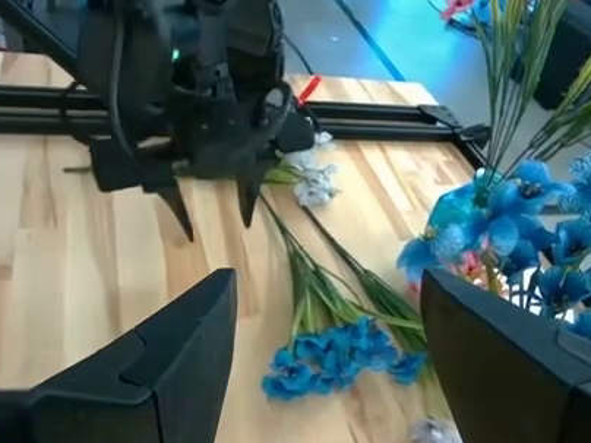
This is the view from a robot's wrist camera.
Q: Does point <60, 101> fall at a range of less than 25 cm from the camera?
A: Nope.
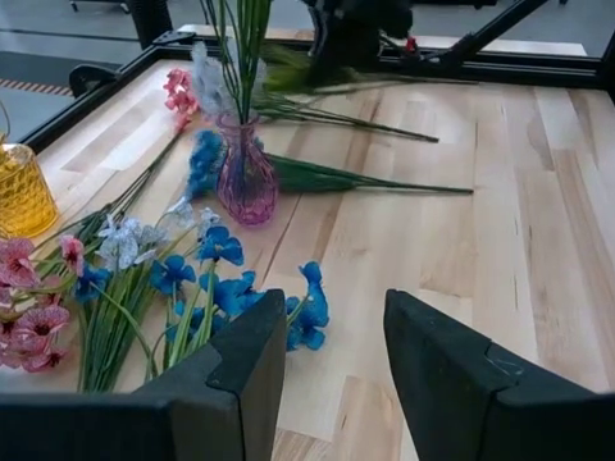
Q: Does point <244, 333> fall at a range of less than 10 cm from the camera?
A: Yep.
